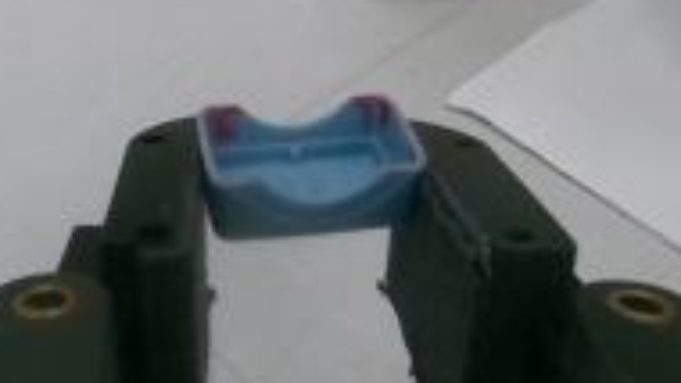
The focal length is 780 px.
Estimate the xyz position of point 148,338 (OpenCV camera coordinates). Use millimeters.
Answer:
(-20, 15, 78)

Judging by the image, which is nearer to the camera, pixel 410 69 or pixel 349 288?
pixel 349 288

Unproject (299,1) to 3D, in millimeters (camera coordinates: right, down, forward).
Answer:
(-13, -56, 239)

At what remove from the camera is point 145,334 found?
0.078m

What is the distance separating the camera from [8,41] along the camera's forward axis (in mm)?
224

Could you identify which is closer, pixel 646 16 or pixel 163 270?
pixel 163 270

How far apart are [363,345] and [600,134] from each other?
0.289ft

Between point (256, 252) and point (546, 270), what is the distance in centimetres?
10.4

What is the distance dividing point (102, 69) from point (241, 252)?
7.6 centimetres

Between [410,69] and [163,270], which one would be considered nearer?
[163,270]

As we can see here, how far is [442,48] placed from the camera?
22.8cm

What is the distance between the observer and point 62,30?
8.96 inches

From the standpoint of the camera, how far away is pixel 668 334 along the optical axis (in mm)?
77

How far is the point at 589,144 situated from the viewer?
207mm

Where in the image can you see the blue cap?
[310, 166]

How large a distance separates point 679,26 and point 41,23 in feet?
0.607

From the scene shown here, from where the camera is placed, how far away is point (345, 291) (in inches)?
6.88

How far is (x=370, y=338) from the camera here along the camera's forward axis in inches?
6.60
